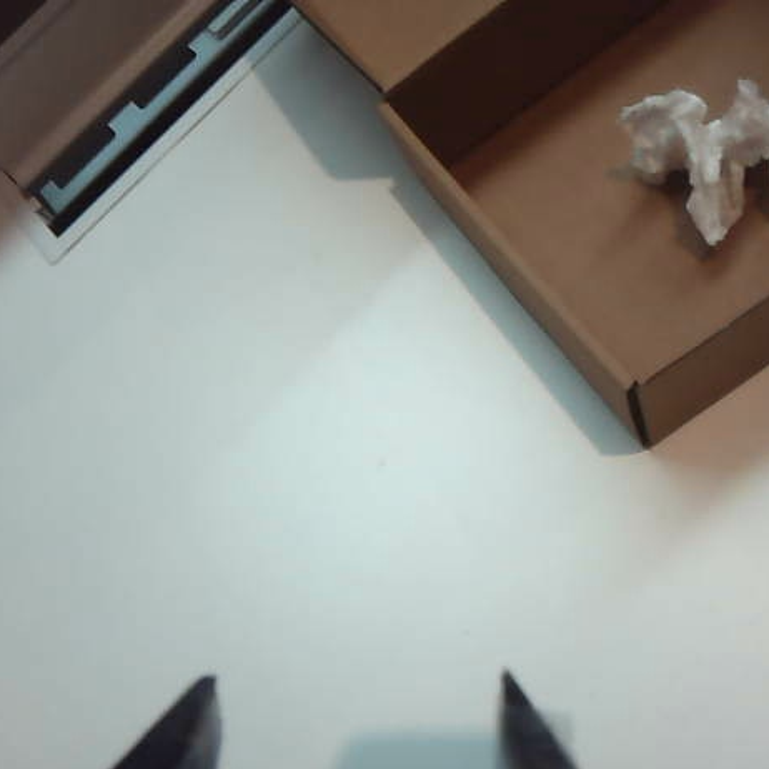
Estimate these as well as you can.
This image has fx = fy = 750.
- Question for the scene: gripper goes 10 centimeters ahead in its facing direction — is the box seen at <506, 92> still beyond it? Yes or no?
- yes
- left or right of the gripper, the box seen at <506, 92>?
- right
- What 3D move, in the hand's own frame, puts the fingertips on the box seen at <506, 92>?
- right 4.4 centimeters; up 3.2 centimeters; forward 33.6 centimeters
